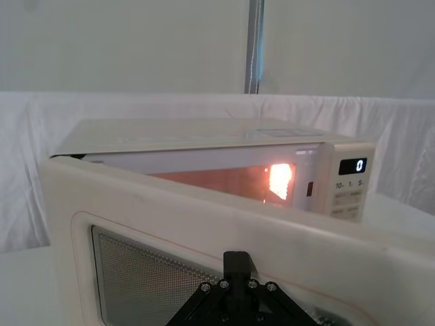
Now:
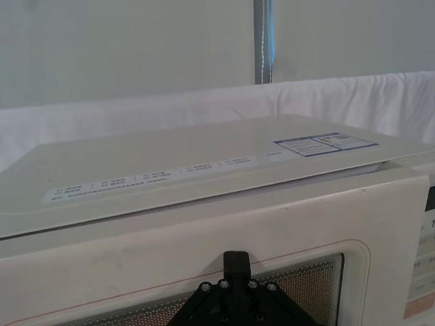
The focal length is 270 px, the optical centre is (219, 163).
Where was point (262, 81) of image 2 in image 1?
[249, 92]
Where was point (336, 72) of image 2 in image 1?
[311, 92]
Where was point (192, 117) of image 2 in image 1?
[194, 113]
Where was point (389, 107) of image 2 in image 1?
[348, 122]
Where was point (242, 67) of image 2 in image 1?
[235, 80]
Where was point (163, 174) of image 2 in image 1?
[185, 137]
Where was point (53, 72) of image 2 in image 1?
[78, 67]
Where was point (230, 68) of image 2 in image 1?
[224, 80]
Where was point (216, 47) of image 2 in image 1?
[215, 62]
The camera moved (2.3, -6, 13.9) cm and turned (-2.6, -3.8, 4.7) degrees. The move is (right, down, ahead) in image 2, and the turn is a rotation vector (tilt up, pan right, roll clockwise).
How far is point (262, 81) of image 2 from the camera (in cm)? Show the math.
Same point in image 1: (249, 92)
Lens distortion: small
Corrected for the turn = (249, 92) rotated by (2.6, 3.8, -4.7) degrees = (261, 75)
Parallax in y = 75 - 81 = -6 px, too small to triangulate
Depth by eye: about 79.5 cm
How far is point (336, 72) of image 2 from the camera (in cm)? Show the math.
Same point in image 1: (311, 92)
Lens distortion: small
Corrected for the turn = (311, 92) rotated by (2.6, 3.8, -4.7) degrees = (326, 68)
Parallax in x = 326 - 336 = -10 px
Pixels from centre = 326 - 219 = 107 px
Depth = (focal length * move right - pixels from centre * move ahead) / parallax = (270 * 2.3 - 107 * 13.9) / (-10) = (621 - 1487.3) / (-10) = -866.3 / (-10) = 86.6 cm
